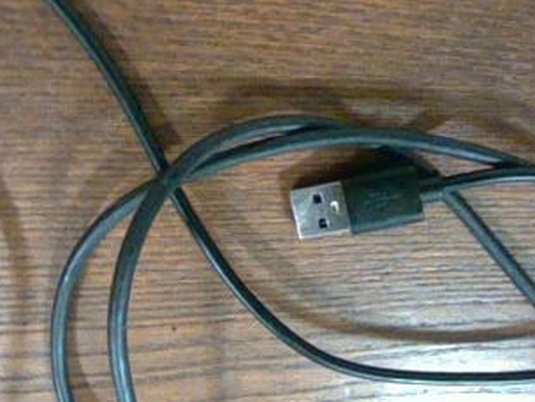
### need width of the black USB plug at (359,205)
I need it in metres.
0.012 m

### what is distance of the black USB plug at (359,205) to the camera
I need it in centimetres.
13.4 cm

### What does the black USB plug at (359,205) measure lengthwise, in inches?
1.2 in

